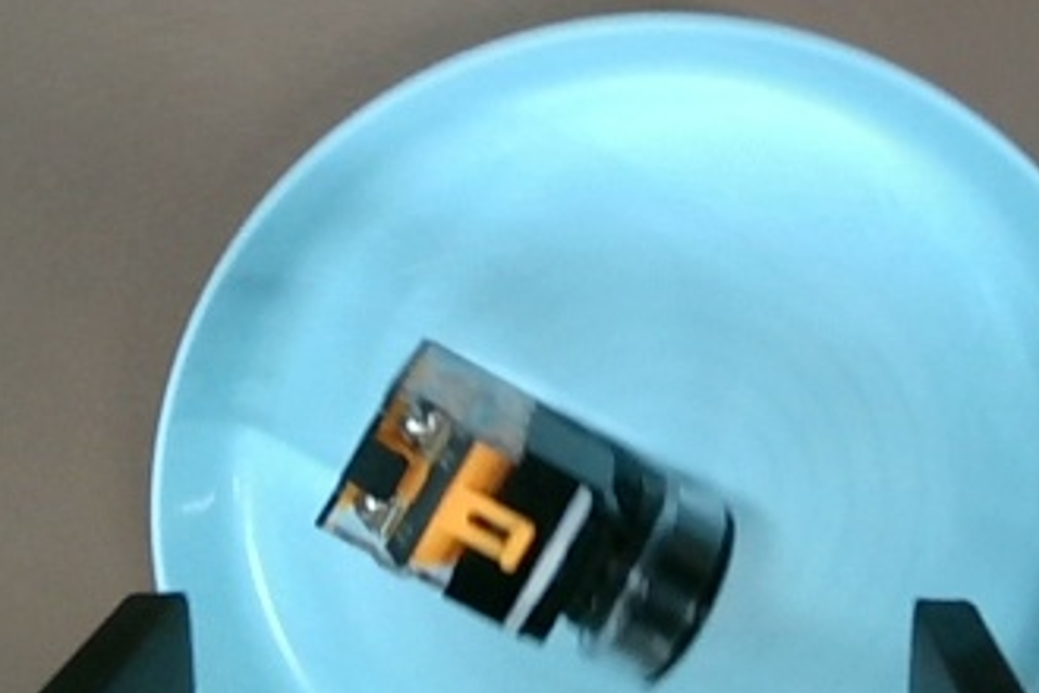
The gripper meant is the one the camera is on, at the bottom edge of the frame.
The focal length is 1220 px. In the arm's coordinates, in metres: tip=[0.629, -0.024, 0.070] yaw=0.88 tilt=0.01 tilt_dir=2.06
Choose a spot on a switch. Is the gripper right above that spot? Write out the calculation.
Switch: pixel (527, 521)
Spot straight below the gripper: (564, 558)
Offset right in the picture ≈ -0.005 m
Offset up in the picture ≈ 0.006 m
Picture right, in the arm's axes = (cos(yaw), sin(yaw)) = (cos(0.88), sin(0.88)) = (0.637, 0.771)
Picture up, in the arm's axes = (-sin(yaw), cos(yaw)) = (-0.771, 0.637)
Move = offset right · picture right + offset up · picture up = -0.005 · (0.637, 0.771) + 0.006 · (-0.771, 0.637) = (-0.008, 0.000) m
Goal = tip + move = (0.629, -0.024) + (-0.008, 0.000) = (0.621, -0.024) m
Length of the move = √((-0.008)² + 0.000²) = 0.008 m
Lined up (within 0.02 m)? 0.008 < 0.02, so yes
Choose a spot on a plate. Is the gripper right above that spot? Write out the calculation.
Plate: pixel (870, 253)
Spot straight below the gripper: (564, 558)
Offset right in the picture ≈ 0.058 m
Offset up in the picture ≈ 0.046 m
Picture right, in the arm's axes = (cos(yaw), sin(yaw)) = (cos(0.88), sin(0.88)) = (0.637, 0.771)
Picture up, in the arm's axes = (-sin(yaw), cos(yaw)) = (-0.771, 0.637)
Move = offset right · picture right + offset up · picture up = 0.058 · (0.637, 0.771) + 0.046 · (-0.771, 0.637) = (0.001, 0.074) m
Goal = tip + move = (0.629, -0.024) + (0.001, 0.074) = (0.630, 0.050) m
Length of the move = √(0.001² + 0.074²) = 0.074 m
Lined up (within 0.02 m)? 0.074 ≥ 0.02, so no
